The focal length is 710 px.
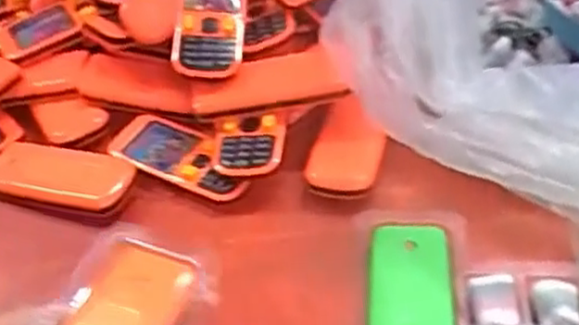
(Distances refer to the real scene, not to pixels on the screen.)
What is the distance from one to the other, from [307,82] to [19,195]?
199 millimetres

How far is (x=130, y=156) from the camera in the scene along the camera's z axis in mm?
476

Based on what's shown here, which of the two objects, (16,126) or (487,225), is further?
(16,126)

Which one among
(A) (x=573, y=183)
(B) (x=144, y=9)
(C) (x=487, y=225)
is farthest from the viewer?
(B) (x=144, y=9)

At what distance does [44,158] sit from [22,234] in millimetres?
53

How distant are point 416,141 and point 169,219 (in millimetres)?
167

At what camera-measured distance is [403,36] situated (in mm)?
435

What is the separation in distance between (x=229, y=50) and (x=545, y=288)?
24.4 cm

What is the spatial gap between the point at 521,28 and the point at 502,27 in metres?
0.013

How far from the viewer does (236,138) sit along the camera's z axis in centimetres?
45.5

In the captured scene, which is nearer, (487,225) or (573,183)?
(573,183)

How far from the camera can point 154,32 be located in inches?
18.83

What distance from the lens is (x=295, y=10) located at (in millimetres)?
482

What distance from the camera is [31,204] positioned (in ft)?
1.522

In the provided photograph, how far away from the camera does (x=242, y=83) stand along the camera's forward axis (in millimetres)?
455

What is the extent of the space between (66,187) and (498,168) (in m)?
0.267

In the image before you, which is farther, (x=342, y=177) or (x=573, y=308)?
(x=342, y=177)

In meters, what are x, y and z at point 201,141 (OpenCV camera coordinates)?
(-0.057, -0.014, 0.469)

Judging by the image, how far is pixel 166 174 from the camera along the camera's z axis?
46.3 centimetres

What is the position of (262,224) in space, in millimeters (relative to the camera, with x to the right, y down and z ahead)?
(-17, 39, 443)

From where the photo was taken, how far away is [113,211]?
0.441 m

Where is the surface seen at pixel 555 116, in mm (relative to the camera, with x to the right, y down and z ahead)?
(149, -26, 397)

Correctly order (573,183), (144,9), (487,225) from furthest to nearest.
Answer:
(144,9)
(487,225)
(573,183)
